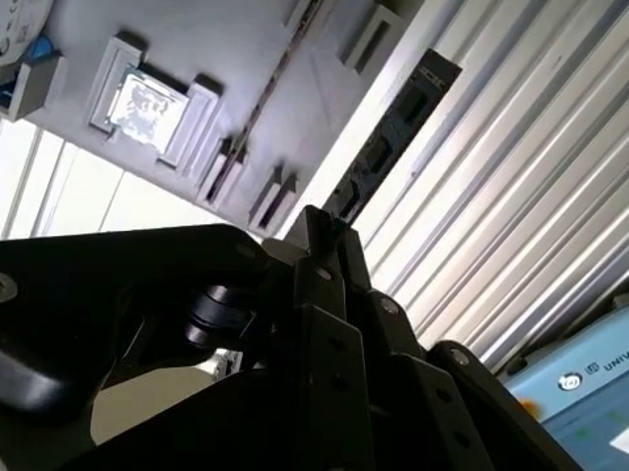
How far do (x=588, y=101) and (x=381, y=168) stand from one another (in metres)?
0.23

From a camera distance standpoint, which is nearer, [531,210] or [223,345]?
[223,345]

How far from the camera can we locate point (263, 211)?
12.41 inches

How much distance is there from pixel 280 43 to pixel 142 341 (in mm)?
235

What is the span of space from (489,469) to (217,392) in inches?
1.68

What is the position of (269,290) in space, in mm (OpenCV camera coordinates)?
(-9, 11, 106)

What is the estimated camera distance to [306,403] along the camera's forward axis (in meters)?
0.07

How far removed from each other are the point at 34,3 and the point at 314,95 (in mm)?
150

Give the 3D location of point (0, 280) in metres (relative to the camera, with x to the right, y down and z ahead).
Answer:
(-0.045, 0.006, 0.072)

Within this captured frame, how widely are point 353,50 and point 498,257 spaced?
0.591 ft

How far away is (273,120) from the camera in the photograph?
311 millimetres

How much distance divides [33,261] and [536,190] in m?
0.33

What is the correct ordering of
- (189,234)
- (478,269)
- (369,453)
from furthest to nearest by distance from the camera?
(478,269) → (189,234) → (369,453)

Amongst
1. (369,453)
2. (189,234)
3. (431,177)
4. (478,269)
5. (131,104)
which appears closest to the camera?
(369,453)

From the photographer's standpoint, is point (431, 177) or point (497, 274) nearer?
point (431, 177)

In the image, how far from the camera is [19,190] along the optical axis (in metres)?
0.33

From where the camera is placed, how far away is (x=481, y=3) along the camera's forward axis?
291mm

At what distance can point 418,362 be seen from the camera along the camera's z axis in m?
0.10

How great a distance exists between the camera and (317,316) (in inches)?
3.74

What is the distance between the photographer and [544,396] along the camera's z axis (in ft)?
1.24

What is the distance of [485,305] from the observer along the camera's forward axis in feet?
1.26

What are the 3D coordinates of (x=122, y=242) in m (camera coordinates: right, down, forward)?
(-0.034, 0.001, 0.092)

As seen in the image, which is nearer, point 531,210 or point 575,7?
point 575,7
